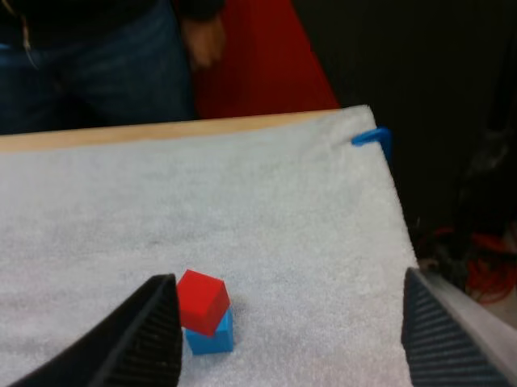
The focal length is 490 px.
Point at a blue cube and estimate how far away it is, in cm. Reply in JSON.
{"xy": [202, 344], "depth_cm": 46.8}
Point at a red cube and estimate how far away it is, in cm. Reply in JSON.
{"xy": [203, 298], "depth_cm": 43.5}
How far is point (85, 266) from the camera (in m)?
0.568
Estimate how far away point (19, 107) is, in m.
0.799
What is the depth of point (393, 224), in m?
0.574
